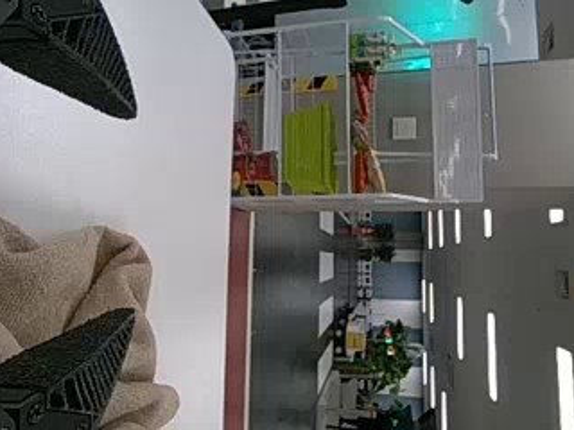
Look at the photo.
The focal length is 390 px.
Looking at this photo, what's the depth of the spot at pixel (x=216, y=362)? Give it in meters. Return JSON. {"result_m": 0.560}
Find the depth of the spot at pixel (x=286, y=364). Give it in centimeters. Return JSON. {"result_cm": 438.2}
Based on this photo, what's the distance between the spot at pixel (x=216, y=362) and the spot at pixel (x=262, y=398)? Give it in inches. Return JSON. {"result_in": 129.8}
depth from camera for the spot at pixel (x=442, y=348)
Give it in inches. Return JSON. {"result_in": 401.9}
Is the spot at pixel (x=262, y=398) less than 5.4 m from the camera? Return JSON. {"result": true}
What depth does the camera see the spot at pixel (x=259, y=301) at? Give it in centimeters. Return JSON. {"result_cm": 347.8}
